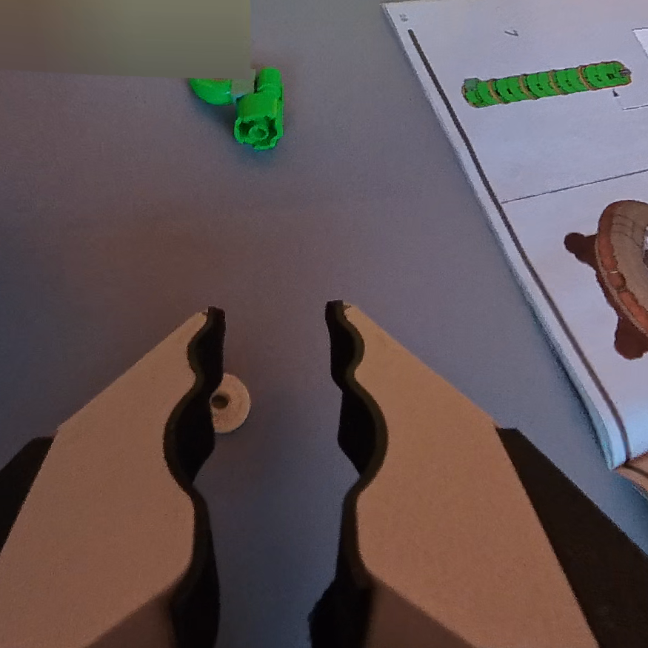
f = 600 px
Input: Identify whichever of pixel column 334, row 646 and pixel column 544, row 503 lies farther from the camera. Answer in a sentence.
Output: When pixel column 334, row 646 and pixel column 544, row 503 are compared by camera distance, the farther is pixel column 334, row 646.
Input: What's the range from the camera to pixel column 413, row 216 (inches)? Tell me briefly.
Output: The depth of pixel column 413, row 216 is 8 inches.
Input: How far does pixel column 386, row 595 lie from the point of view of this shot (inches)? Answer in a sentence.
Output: Along the camera's viewing axis, pixel column 386, row 595 is 3 inches out.
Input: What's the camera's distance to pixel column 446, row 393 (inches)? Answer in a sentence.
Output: The camera is separated from pixel column 446, row 393 by 4 inches.
